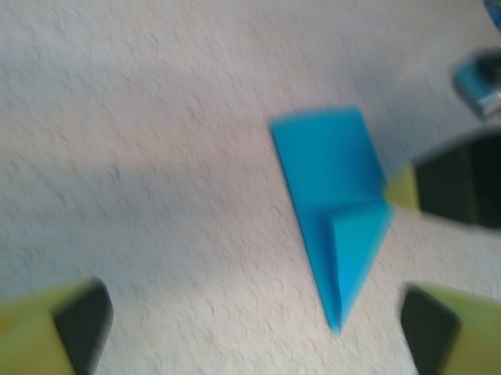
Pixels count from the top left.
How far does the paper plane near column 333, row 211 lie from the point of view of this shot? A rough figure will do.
28 centimetres from the camera.
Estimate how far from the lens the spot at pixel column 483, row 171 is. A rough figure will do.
20 centimetres, roughly.
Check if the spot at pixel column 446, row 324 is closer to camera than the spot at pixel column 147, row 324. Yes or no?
yes
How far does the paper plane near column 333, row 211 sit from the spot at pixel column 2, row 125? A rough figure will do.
About 27 centimetres.
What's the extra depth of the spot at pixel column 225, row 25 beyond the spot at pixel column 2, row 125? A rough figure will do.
Roughly 12 centimetres farther from the camera.
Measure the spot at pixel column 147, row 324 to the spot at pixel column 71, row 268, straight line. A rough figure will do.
That's roughly 6 centimetres.
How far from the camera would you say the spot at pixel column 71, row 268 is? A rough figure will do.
Approximately 20 centimetres.
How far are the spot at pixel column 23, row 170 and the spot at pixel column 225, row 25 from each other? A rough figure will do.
My estimate is 25 centimetres.
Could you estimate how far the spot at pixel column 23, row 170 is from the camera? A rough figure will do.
Its depth is about 21 centimetres.
